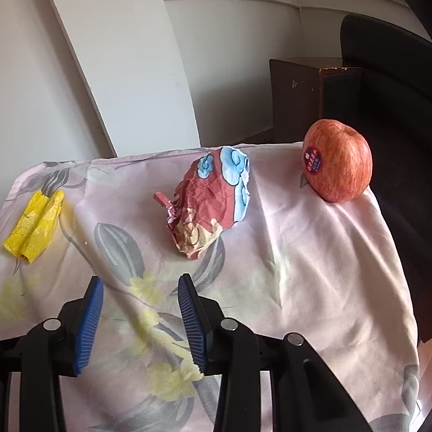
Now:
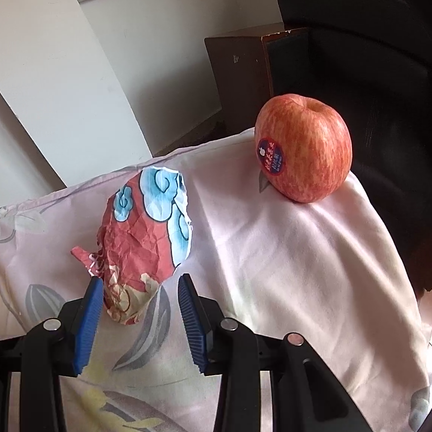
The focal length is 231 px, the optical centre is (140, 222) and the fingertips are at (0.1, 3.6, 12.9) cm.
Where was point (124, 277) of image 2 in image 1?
[198, 218]
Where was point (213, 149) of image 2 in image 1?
[269, 149]
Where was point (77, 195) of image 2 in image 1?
[152, 161]
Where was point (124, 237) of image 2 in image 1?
[203, 189]
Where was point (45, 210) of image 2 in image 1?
[120, 167]
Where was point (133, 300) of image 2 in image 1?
[202, 237]
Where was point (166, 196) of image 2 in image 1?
[237, 169]
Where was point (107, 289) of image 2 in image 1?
[181, 227]
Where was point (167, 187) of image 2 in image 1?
[238, 163]
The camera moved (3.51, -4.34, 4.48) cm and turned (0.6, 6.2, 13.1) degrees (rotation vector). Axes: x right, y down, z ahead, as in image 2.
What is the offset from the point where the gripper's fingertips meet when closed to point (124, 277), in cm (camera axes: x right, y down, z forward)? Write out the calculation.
In image 1: (198, 218)
Lens distortion: small
Without the rotation = (198, 218) rotated by (-0.6, -6.2, -13.1) degrees = (170, 210)
Disparity in y = 210 - 277 = -67 px
Pixels from centre = 210 - 222 = -12 px
Depth = (focal length × move down - pixels from centre × move ahead) / disparity = (231 × (-4.34) - (-12) × 4.48) / (-67) = (-1002.54 - (-53.76)) / (-67) = -948.78 / (-67) = 14.2 cm
Right of the camera = (x - centre x) × depth / focal length = (124 - 140) × 14.2 / 231 = -1.0 cm
Down from the camera = (y - centre y) × depth / focal length = (277 - 222) × 14.2 / 231 = 3.4 cm
From the fingertips = (right, down, depth) - fingertips = (-1.0, 3.4, 14.2) - (0.1, 3.6, 12.9) = (-1.1, -0.2, 1.3) cm
Between the fingers? maybe
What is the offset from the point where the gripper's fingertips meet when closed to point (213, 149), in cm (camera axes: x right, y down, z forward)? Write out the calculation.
In image 1: (269, 149)
Lens distortion: too large to triangulate
Depth by eye ≈ 19.7 cm
Right of the camera ≈ 6.7 cm
Down from the camera ≈ -6.7 cm
From the fingertips = (right, down, depth) - fingertips = (6.7, -6.7, 19.7) - (0.1, 3.6, 12.9) = (6.6, -10.3, 6.8) cm
Between the fingers? no
